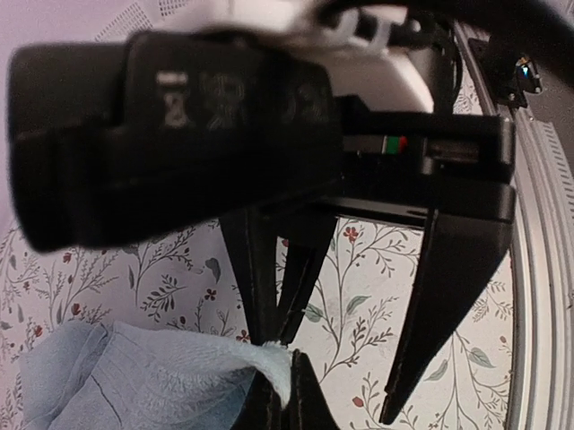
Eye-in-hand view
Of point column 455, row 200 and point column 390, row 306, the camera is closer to point column 455, row 200.
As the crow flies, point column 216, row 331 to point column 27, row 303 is 11.1 inches.
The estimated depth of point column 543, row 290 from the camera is 9.6 inches.
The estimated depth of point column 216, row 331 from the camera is 10.6 inches.
